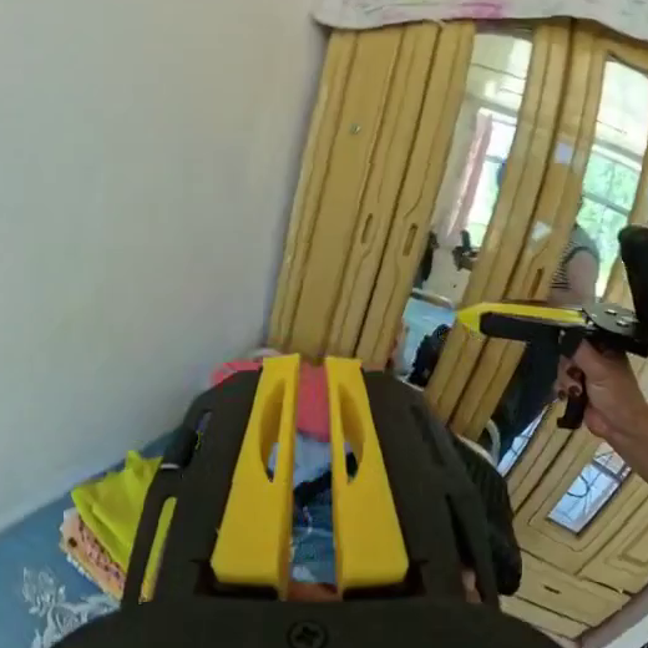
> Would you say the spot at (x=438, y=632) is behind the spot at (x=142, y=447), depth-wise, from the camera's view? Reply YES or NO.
NO
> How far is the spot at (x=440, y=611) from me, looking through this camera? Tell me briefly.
44 millimetres, roughly.
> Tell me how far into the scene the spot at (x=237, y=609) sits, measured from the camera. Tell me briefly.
About 44 millimetres from the camera.
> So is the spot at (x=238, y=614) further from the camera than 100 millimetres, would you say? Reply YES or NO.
NO
